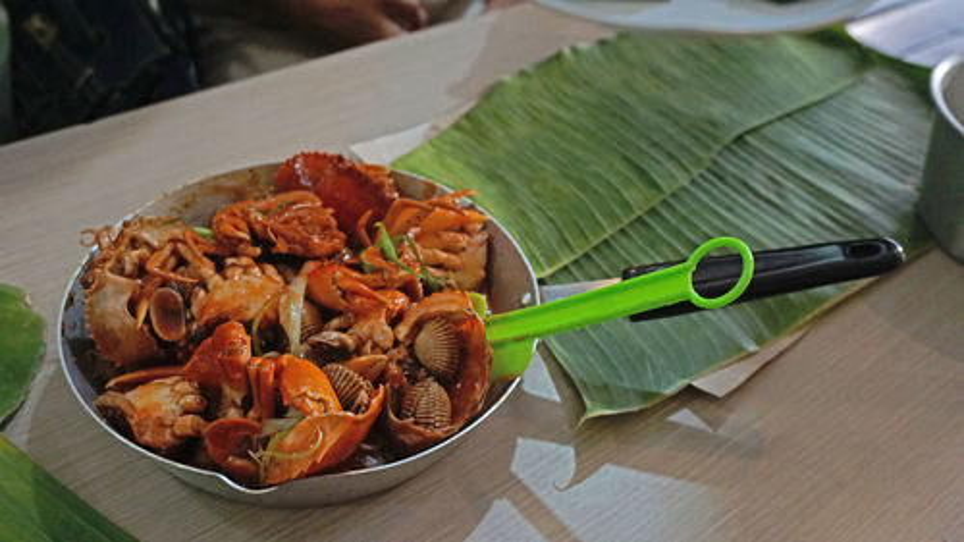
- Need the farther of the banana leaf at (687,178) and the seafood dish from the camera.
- the banana leaf
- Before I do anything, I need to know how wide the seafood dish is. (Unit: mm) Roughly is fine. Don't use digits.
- one hundred ninety-nine millimetres
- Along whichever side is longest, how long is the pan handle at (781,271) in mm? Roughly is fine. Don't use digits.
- one hundred forty-nine millimetres
